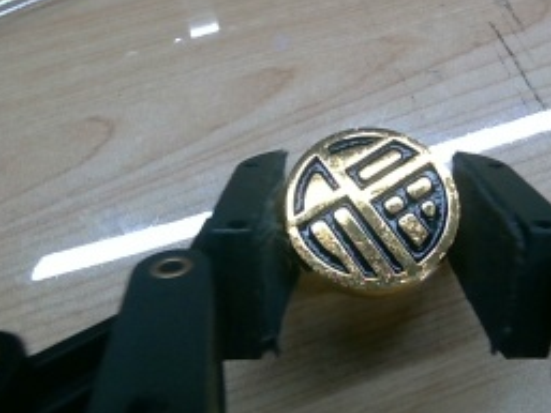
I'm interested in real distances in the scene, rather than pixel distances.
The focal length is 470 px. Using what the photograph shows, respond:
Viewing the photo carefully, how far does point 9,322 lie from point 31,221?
2.5 centimetres

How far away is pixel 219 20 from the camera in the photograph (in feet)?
0.473

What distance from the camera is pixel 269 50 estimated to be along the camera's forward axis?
138mm

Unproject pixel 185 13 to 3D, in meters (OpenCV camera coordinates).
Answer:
(-0.027, -0.059, 0.147)

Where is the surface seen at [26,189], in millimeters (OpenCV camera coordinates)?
(-63, -4, 128)

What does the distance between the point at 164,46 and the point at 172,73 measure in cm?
1.1

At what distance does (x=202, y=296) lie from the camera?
6.8 cm

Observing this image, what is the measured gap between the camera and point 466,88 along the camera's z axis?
0.125 metres

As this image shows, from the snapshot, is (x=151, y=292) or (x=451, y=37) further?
(x=451, y=37)

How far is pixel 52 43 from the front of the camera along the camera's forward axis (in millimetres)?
147

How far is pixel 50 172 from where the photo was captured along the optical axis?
12.9 centimetres

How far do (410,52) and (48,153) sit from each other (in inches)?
4.08

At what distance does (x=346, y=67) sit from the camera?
132 mm

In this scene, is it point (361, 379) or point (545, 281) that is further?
point (361, 379)

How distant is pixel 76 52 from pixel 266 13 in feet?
0.188

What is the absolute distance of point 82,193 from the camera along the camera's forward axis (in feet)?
0.411

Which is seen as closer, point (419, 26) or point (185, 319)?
point (185, 319)

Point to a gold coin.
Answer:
(371, 210)
